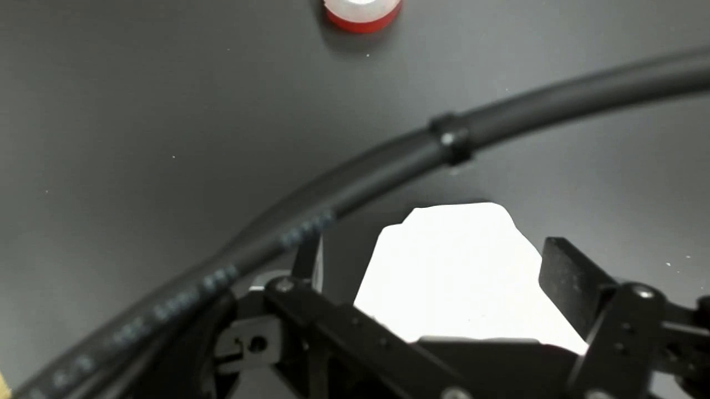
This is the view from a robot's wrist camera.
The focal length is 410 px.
Input: What's the camera depth reading for the white cloth seen at x=455, y=272?
Options: 28.4 centimeters | 17.0 centimeters | 47.4 centimeters | 79.1 centimeters
Output: 28.4 centimeters
Input: distance camera point x=120, y=260
Options: 14.9 centimeters | 29.9 centimeters | 10.5 centimeters | 21.1 centimeters
Output: 29.9 centimeters
Input: Which one is closer up, point x=478, y=318 or point x=265, y=339?
Options: point x=265, y=339 | point x=478, y=318
Output: point x=265, y=339
